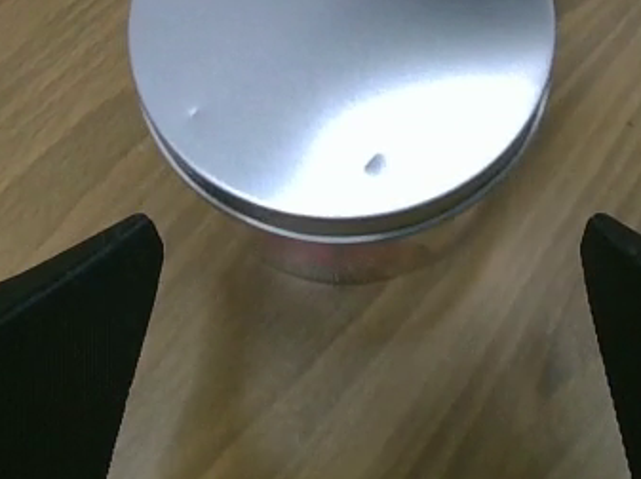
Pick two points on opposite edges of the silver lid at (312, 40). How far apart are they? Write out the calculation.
Actual size ≈ 7.9 cm
Edges: (130, 40), (554, 40)
Size in pixels = 554 − 130 = 424 px
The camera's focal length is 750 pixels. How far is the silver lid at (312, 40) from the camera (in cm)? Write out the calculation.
Distance = focal length × actual size ÷ size in pixels = 750 × 7.9 ÷ 424 = 14.0 cm
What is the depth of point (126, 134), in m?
0.202
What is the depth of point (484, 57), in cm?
13.8
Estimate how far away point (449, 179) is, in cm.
13.0
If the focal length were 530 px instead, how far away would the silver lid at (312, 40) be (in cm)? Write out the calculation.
Distance = focal length × actual size ÷ size in pixels = 530 × 7.9 ÷ 424 = 9.9 cm
